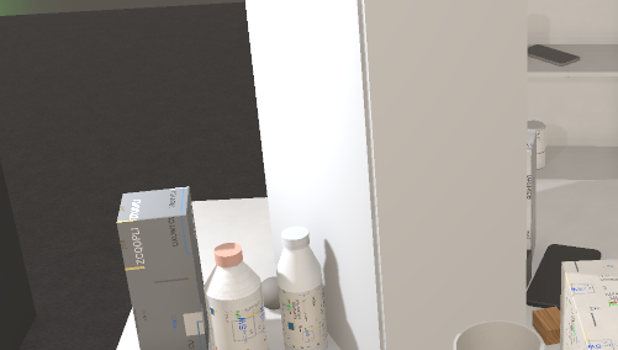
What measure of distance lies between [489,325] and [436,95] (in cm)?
24.2

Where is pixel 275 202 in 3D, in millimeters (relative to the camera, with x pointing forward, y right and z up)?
(1308, -41, -35)

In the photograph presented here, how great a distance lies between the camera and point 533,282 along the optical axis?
49.83 inches

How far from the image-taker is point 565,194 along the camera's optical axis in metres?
1.484

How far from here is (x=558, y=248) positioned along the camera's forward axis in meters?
1.334

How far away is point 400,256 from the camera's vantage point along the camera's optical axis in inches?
40.07

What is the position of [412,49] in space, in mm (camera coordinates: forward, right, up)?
(935, 93, 113)

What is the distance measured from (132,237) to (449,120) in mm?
374

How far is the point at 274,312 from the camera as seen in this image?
1274mm

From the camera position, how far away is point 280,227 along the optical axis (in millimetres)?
1313

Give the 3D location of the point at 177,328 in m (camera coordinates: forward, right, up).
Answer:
(1.183, -0.148, -0.172)

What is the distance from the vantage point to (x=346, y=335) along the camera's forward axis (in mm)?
1161

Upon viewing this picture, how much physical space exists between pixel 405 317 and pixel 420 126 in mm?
205

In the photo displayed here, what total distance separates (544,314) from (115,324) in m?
1.879

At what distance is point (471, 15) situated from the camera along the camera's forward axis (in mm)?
944

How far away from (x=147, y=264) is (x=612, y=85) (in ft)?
6.459

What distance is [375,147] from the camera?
959 millimetres
